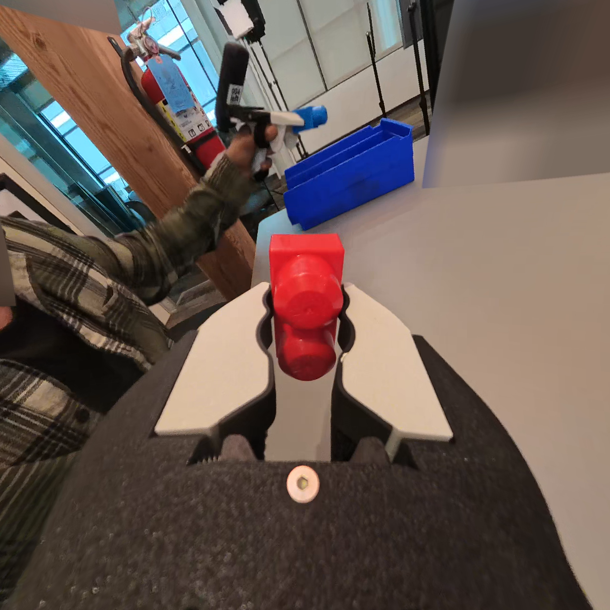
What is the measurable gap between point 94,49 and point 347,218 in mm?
679

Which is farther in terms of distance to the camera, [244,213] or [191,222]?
[244,213]

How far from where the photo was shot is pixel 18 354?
0.770 feet

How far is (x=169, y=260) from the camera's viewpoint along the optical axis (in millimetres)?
521

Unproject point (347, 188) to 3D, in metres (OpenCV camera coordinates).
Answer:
(0.092, -0.250, 0.558)

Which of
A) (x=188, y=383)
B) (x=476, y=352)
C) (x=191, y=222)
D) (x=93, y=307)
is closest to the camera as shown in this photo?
(x=188, y=383)

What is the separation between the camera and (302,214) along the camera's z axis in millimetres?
592

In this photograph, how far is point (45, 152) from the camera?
3.23 meters

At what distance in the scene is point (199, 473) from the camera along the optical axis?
0.165 feet

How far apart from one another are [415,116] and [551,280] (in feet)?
14.65

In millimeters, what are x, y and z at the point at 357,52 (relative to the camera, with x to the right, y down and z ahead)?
(797, -3777, 3888)

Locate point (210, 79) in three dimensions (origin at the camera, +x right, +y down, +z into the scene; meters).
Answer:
(-1.310, -3.136, 3.623)

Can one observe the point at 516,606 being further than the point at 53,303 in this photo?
No

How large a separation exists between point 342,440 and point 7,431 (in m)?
0.27

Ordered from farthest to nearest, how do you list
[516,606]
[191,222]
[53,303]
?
1. [191,222]
2. [53,303]
3. [516,606]

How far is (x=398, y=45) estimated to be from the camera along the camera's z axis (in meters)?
3.88

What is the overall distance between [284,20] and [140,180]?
15.202 feet

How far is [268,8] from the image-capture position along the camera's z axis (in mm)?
3551

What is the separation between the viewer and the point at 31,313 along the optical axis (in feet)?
0.84

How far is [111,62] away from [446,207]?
2.693ft

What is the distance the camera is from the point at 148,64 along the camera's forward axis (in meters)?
0.62

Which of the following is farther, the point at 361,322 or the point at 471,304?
the point at 471,304

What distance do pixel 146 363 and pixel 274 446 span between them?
0.18 m
